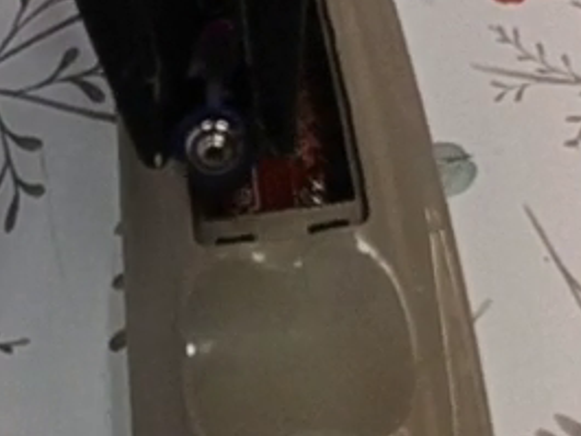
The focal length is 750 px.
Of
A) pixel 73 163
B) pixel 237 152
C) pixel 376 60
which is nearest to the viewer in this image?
pixel 237 152

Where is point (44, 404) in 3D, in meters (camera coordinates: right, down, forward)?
(-0.040, 0.030, 0.114)

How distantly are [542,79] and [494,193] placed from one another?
26 mm

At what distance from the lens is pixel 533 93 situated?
5.21 inches

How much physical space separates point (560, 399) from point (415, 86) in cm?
5.4

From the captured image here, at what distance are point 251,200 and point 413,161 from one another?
2.4 centimetres

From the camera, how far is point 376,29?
0.114 m

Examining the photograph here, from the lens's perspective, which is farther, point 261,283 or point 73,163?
point 73,163

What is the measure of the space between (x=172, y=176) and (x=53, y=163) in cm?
4.1

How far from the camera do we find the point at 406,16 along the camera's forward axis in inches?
5.56

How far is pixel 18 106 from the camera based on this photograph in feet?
0.454

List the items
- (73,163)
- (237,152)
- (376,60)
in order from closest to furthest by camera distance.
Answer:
(237,152), (376,60), (73,163)

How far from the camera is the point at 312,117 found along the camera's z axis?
10.5 cm

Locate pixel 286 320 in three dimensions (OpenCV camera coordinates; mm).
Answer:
(-1, 13, 93)

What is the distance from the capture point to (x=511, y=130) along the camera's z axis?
130 mm

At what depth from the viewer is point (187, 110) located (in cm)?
8.7

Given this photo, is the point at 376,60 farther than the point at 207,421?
Yes

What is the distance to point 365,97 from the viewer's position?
10.7 cm

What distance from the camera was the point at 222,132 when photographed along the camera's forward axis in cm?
8.5

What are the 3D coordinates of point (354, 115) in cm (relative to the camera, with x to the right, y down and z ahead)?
(0.9, -1.5, 10.5)

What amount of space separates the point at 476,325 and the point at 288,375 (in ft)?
0.130

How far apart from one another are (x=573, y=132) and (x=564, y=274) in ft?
0.090
